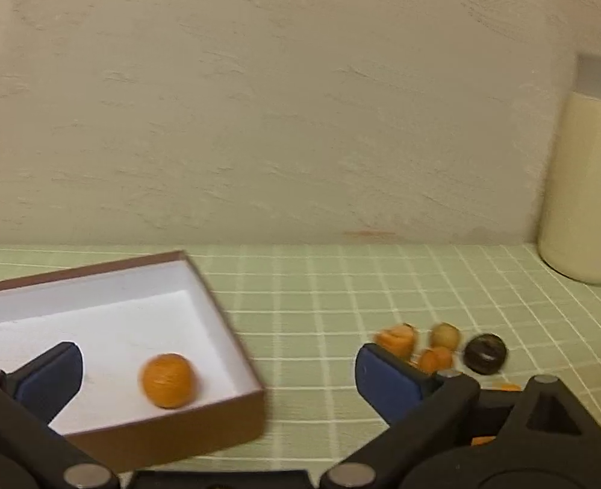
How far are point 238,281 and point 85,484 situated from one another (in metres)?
0.415

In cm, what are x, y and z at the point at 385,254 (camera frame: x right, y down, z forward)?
(10.3, 1.2, 53.4)

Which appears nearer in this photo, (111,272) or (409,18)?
(111,272)

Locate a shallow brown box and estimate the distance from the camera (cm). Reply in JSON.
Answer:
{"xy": [232, 425], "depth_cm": 26.0}

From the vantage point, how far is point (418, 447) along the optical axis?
72 mm

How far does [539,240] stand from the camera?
543 millimetres

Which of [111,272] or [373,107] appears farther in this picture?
[373,107]

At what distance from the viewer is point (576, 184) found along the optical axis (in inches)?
17.93

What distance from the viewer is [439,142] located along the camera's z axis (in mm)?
535

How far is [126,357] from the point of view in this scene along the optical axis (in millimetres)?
342

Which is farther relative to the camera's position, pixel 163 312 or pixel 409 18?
pixel 409 18

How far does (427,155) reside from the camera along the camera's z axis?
541mm

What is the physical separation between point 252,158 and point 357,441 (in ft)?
1.154

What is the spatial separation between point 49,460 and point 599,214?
1.810 feet

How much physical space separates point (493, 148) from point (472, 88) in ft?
0.275

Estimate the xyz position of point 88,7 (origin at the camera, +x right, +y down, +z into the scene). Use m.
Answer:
(-0.237, -0.280, 0.430)

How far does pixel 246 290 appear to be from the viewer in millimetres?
451

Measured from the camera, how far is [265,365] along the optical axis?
35.0 centimetres
